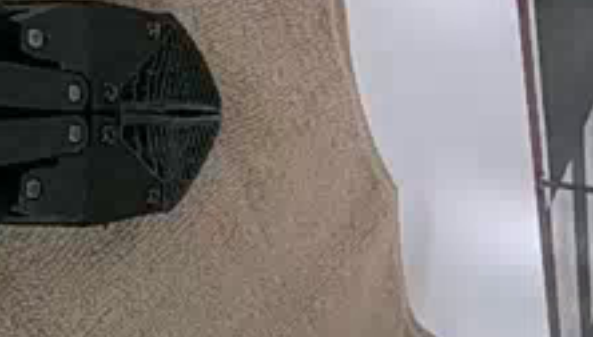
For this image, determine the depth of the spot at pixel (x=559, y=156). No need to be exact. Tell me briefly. The spot at pixel (x=559, y=156) sits 11 feet from the camera.
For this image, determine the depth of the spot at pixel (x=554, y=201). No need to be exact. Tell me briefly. The spot at pixel (x=554, y=201) sits 12 feet from the camera.
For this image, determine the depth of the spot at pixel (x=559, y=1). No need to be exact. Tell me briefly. The spot at pixel (x=559, y=1) sits 10 feet from the camera.
